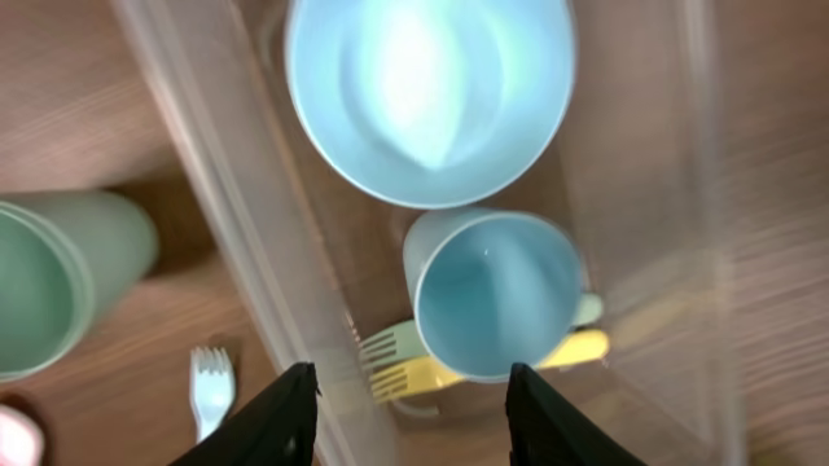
Prompt: From the wrist camera view, is the container seen at 222,168 on the gripper's left side? (yes/no)
Response: yes

Prompt: Along the tool's pointing axis, how far past the tip is the container seen at 222,168? Roughly is fine. Answer in a sentence.
Response: The approach-axis offset between the TCP and the container seen at 222,168 is 16cm.

